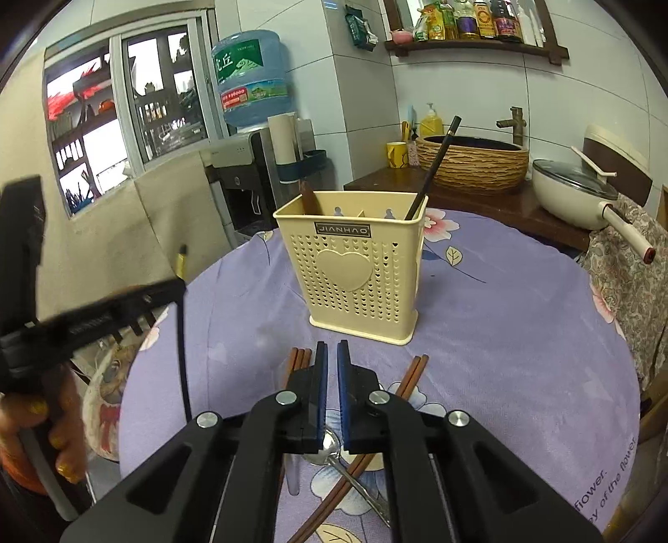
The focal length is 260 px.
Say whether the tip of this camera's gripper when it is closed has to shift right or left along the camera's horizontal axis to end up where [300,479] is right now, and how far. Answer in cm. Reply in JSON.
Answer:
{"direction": "left", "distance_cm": 3.0}

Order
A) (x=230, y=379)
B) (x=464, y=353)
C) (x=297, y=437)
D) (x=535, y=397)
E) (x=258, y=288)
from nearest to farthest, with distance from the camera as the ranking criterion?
(x=297, y=437) < (x=535, y=397) < (x=464, y=353) < (x=230, y=379) < (x=258, y=288)

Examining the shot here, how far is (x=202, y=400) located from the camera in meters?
0.251

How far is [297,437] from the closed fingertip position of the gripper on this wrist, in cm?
6.7

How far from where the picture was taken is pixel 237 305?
1.266 ft

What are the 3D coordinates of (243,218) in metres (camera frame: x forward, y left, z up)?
(1.021, 0.382, 0.272)

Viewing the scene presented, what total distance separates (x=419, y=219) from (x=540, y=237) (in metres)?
0.559

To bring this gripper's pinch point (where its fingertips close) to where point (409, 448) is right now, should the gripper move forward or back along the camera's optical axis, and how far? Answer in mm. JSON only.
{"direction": "back", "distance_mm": 76}

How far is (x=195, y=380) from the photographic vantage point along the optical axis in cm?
27.5

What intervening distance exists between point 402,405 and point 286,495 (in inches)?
7.12

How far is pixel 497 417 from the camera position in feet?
0.588

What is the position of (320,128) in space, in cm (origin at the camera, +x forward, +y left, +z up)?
(82.7, 5.0, 57.1)

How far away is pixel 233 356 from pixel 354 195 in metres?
0.244

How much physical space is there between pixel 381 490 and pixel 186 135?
49.50 inches

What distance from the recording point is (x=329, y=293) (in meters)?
0.284

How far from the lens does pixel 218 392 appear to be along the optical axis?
0.851 ft

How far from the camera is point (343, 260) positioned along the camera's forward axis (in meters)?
0.239

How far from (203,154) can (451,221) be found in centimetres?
96.1

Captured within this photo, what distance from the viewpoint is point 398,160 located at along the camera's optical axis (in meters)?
0.935

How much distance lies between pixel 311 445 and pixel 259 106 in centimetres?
94.8

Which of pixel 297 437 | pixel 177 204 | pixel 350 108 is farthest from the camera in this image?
pixel 177 204

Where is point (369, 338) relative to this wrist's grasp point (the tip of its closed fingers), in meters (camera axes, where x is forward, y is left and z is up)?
(0.165, -0.041, -0.029)

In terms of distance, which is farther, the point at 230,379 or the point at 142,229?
the point at 142,229

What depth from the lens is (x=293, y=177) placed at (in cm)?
76.9

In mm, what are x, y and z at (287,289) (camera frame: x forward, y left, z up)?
(397, 71, -11)

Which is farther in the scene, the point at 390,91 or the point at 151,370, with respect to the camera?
the point at 390,91

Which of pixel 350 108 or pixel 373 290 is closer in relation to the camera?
pixel 373 290
